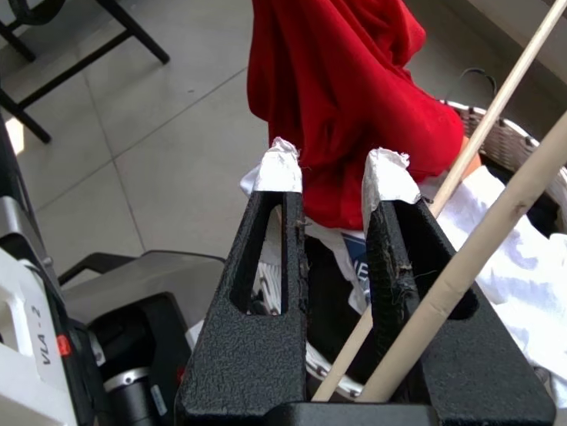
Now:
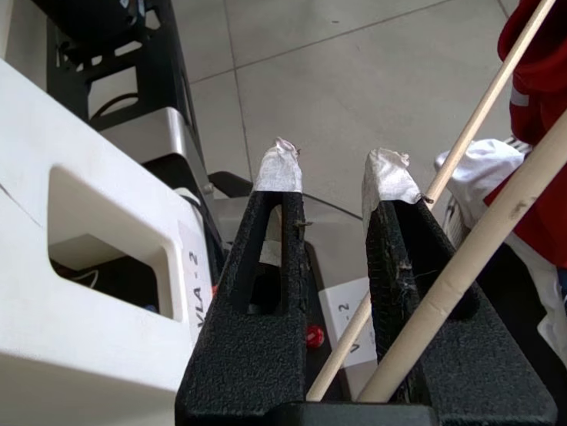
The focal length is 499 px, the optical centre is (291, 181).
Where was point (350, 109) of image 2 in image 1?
[218, 163]
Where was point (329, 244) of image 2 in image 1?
[186, 288]
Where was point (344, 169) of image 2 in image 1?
[224, 219]
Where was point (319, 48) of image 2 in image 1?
[182, 118]
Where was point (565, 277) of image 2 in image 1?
[352, 249]
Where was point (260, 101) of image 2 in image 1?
[140, 181]
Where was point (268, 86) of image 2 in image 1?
[145, 165]
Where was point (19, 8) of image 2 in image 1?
out of view
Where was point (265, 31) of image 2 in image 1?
[133, 117]
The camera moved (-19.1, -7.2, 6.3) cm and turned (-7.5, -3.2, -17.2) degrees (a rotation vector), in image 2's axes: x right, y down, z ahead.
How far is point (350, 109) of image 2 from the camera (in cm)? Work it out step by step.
Same point in image 1: (218, 163)
Lens distortion: small
With the camera's turn undone = (218, 163) rotated by (7.5, 3.2, 17.2) degrees = (263, 81)
Shift in x = 263 − 350 = -87 px
Pixels from centre = 263 − 291 = -28 px
Depth = (focal length × move right − pixels from centre × move ahead) ÷ shift = (499 × (-19.1) − (-28) × 6.3) ÷ (-87) = (-9530.9 − (-176.4)) ÷ (-87) = -9354.5 ÷ (-87) = 107.5 cm
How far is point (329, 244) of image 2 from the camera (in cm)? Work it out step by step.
Same point in image 1: (186, 288)
Lens distortion: small
With the camera's turn undone = (186, 288) rotated by (7.5, 3.2, 17.2) degrees = (199, 191)
Shift in x = 199 − 329 = -130 px
Pixels from centre = 199 − 291 = -92 px
Depth = (focal length × move right − pixels from centre × move ahead) ÷ shift = (499 × (-19.1) − (-92) × 6.3) ÷ (-130) = (-9530.9 − (-579.6)) ÷ (-130) = -8951.3 ÷ (-130) = 68.9 cm
